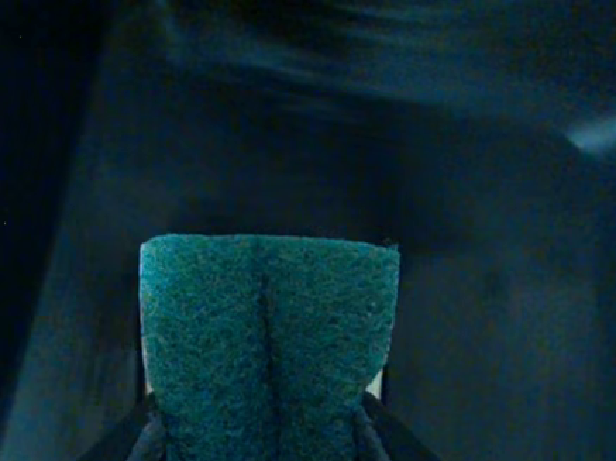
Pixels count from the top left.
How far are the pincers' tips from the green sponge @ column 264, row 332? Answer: 2.0 cm
